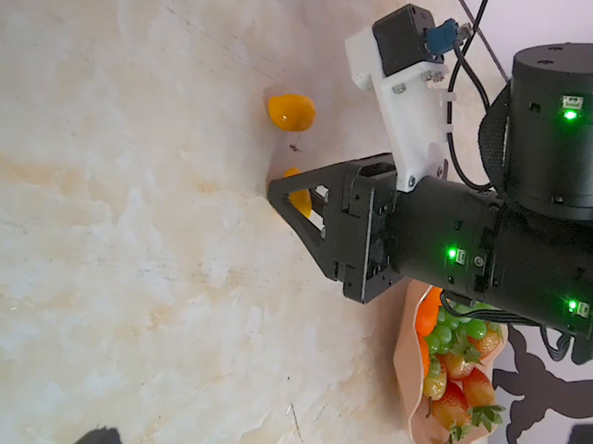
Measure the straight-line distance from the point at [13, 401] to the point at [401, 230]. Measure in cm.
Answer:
19.0 cm
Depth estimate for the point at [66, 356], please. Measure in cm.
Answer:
22.6 cm
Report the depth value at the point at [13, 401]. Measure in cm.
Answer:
21.1 cm
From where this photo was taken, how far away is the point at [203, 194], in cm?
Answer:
28.3 cm
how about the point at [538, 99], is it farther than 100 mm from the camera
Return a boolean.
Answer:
true
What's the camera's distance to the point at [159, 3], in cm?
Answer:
25.2 cm
